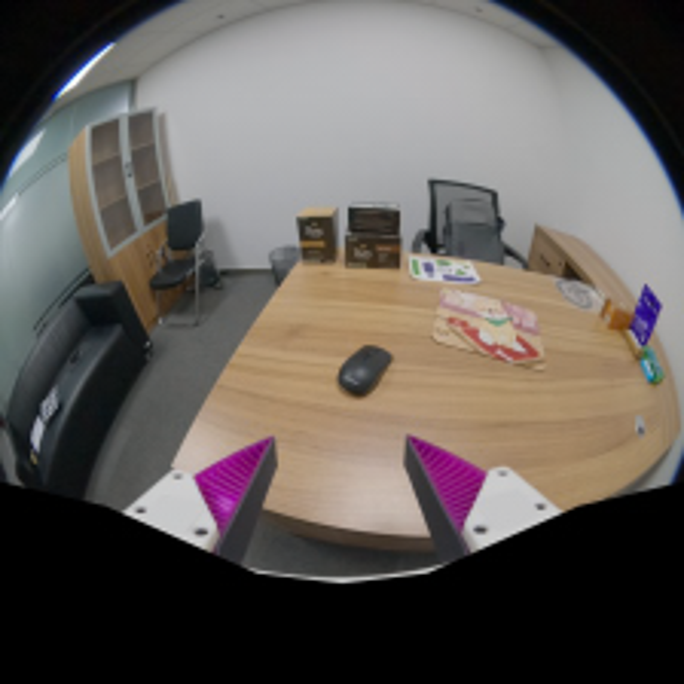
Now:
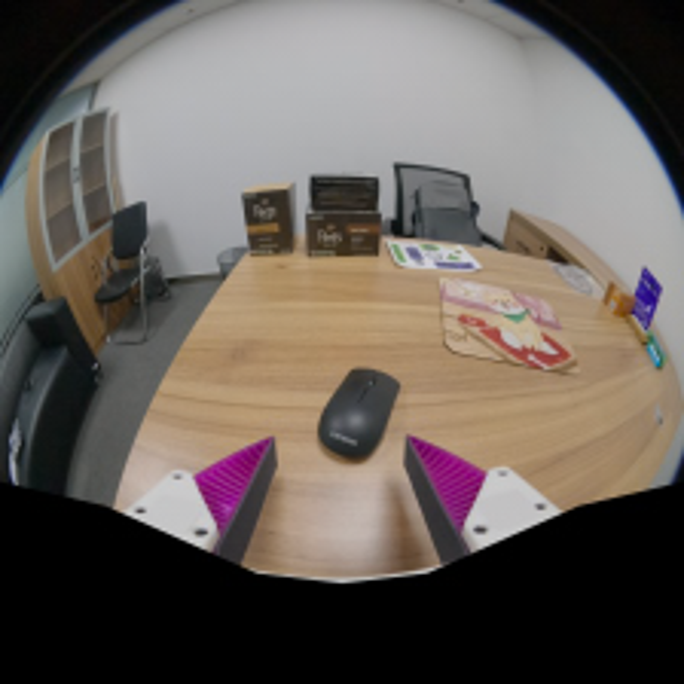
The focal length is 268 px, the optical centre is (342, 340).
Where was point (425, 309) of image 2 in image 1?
[424, 312]
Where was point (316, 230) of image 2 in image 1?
[352, 247]
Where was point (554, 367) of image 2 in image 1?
[519, 362]
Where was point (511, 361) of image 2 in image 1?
[480, 353]
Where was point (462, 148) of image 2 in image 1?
[494, 164]
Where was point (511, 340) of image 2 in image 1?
[486, 338]
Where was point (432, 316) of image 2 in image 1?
[428, 316]
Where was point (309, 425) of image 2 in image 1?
[333, 375]
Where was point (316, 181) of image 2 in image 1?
[352, 211]
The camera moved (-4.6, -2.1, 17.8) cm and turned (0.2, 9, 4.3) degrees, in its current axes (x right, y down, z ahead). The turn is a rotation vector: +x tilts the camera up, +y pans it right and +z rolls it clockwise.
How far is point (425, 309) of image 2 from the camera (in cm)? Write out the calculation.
Same point in image 1: (424, 312)
Lens distortion: small
Without the rotation = (424, 312) rotated by (-0.2, -9, -4.3) degrees = (378, 310)
Parallax in x = 378 − 425 = -47 px
Pixels from centre = 378 − 342 = 36 px
Depth = (focal length × move right − pixels from centre × move ahead) ÷ parallax = (268 × (-4.6) − 36 × 17.8) ÷ (-47) = (-1232.8 − 640.8) ÷ (-47) = -1873.6 ÷ (-47) = 39.9 cm
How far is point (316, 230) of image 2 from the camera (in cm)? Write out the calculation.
Same point in image 1: (352, 247)
Lens distortion: too large to triangulate
Depth ≈ 48.7 cm
